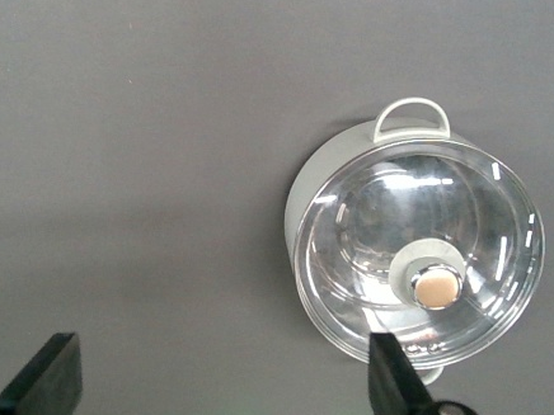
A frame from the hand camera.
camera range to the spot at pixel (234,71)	543 mm
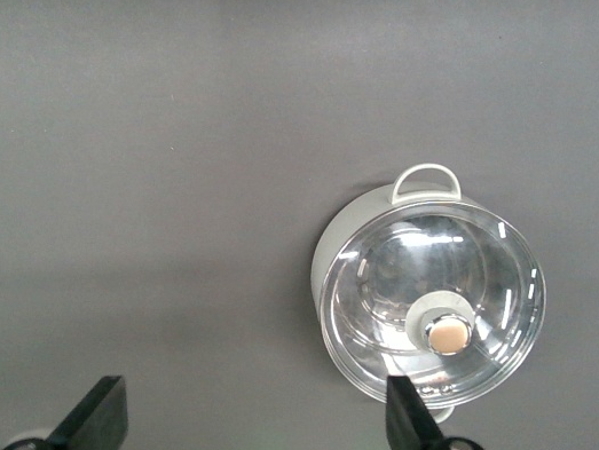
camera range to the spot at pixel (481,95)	554 mm
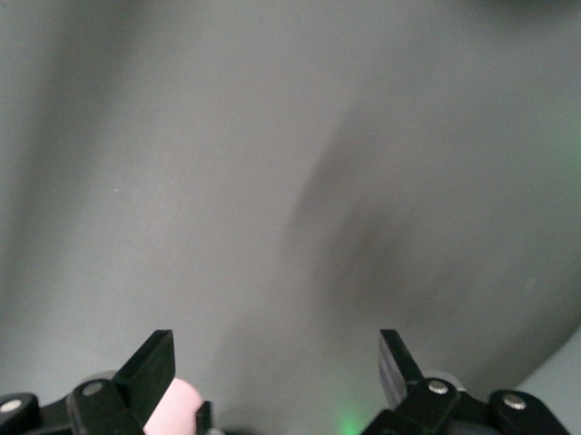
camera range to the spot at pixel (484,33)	496 mm
